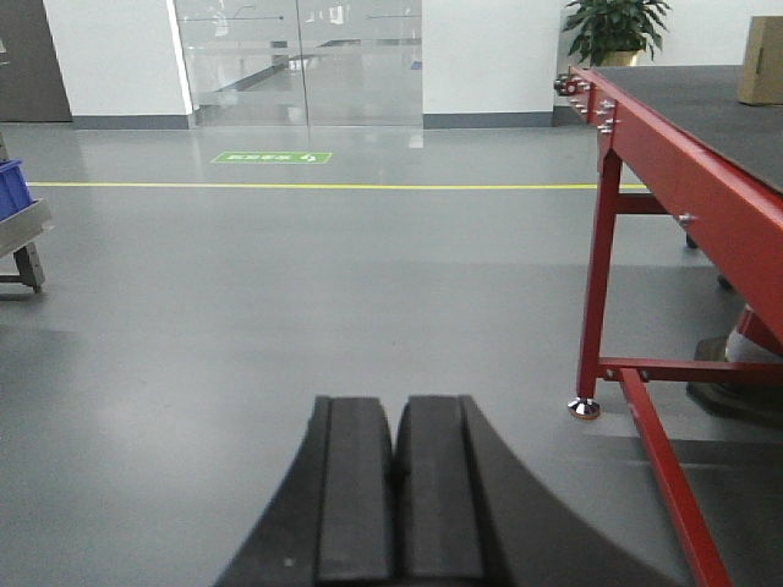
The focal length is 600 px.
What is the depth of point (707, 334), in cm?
184.4
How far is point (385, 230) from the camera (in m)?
2.657
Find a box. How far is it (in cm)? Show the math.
Location: (15, 195)
Opposite edges: (16, 160), (16, 212)
Size in pixels = 212 - 160 = 52 px
Physical size: about 17.1 cm
Distance = focal length * physical size / size in pixels = 600 * 17.1 / 52 = 197.3 cm
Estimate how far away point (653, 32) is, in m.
3.934
